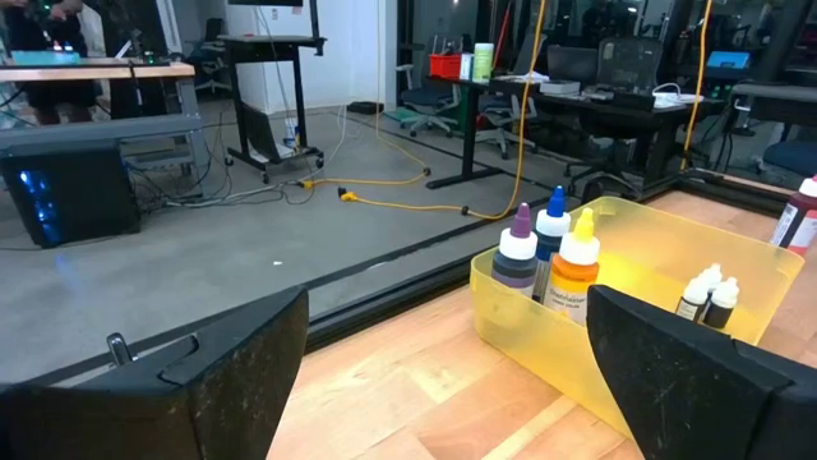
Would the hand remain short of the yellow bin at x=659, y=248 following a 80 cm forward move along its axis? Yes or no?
No
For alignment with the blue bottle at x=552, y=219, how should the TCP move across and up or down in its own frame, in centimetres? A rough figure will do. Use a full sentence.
The sideways and vertical offset from the gripper's axis to the blue bottle at x=552, y=219 is 11 cm right and 5 cm down.
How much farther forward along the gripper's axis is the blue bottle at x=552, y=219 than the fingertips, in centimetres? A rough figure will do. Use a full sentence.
Ignoring sideways offset, the blue bottle at x=552, y=219 is ahead of the fingertips along the tool axis by 23 cm.
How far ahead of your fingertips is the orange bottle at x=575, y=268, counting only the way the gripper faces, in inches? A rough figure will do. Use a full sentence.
The fingertips would come level with the orange bottle at x=575, y=268 after a forward move of 7 in.
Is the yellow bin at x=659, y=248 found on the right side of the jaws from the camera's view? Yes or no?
Yes
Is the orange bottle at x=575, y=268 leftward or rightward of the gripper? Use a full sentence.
With the gripper as reference, the orange bottle at x=575, y=268 sits to the right.
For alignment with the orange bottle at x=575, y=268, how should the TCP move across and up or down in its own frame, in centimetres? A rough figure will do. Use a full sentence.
In the gripper frame, pointing the fingers straight at the orange bottle at x=575, y=268 calls for a shift of 11 cm right and 7 cm down.
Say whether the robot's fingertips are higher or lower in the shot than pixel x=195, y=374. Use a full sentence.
The robot's fingertips are higher in the shot.
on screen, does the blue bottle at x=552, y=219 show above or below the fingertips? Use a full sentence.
The blue bottle at x=552, y=219 appears above the fingertips in the image.
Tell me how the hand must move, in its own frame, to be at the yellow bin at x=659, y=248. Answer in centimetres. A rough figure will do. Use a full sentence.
The fingertips will meet the yellow bin at x=659, y=248 after a gripper-frame move of 26 cm right, 11 cm down and 33 cm forward.
